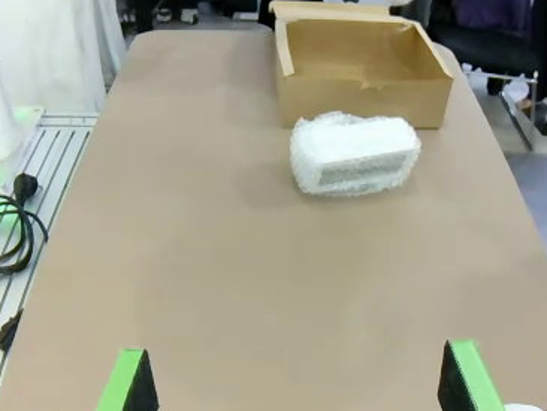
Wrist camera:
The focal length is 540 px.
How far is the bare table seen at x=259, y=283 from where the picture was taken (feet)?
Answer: About 1.9 ft.
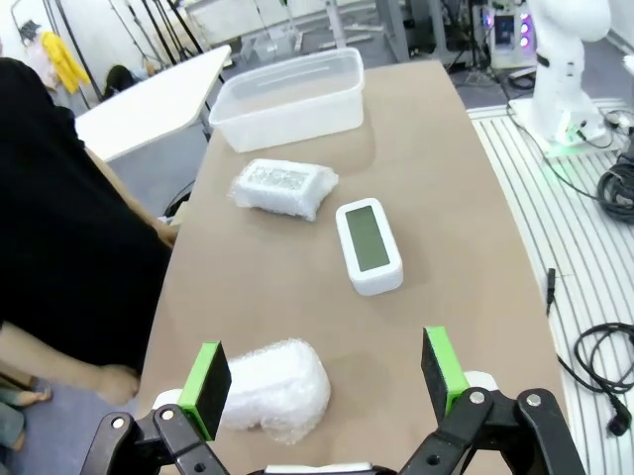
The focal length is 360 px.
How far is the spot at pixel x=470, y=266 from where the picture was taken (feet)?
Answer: About 1.5 ft.
